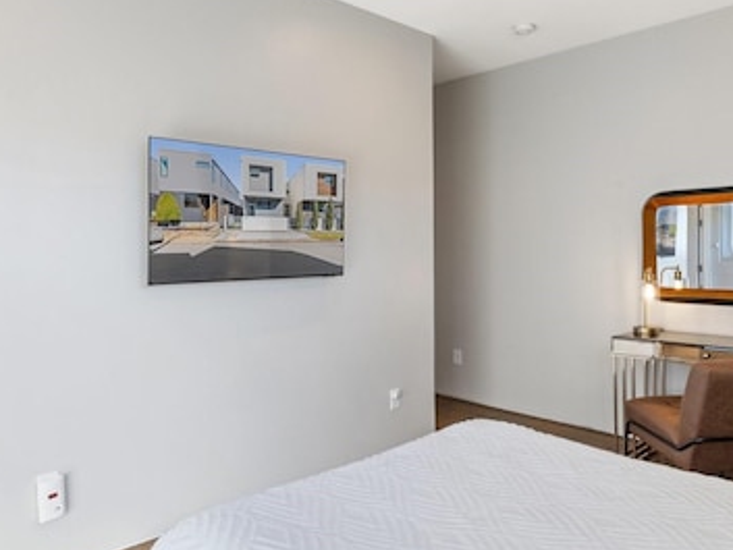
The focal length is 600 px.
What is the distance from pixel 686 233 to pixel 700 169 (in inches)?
15.4

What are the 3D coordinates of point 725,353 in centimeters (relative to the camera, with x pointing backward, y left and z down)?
(-316, -188, 41)

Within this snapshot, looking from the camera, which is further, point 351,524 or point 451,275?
point 451,275

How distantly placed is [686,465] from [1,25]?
10.9 ft

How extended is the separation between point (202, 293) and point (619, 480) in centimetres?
188

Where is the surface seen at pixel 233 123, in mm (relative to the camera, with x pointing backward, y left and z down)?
(-2863, 640, -733)

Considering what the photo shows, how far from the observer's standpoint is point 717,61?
345cm

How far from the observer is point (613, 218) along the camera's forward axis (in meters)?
3.94

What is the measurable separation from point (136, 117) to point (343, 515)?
186cm

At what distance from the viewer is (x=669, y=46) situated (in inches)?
143

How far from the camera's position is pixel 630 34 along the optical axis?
3.78 metres

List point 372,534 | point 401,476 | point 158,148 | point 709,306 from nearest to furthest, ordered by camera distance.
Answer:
point 372,534 < point 401,476 < point 158,148 < point 709,306

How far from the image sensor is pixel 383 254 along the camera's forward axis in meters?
3.58

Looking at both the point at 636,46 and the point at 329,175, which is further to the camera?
the point at 636,46

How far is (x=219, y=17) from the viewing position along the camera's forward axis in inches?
110

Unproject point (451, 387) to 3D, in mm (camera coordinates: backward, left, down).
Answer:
(-5021, -706, 923)

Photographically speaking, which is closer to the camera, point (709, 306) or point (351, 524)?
point (351, 524)

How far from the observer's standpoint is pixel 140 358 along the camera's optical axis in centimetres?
259

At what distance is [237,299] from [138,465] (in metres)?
0.84

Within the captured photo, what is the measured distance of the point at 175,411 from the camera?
2.71m

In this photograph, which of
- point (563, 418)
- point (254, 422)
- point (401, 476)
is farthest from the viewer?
point (563, 418)

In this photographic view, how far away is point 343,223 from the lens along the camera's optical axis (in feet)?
10.8

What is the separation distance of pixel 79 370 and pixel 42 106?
1.04 m
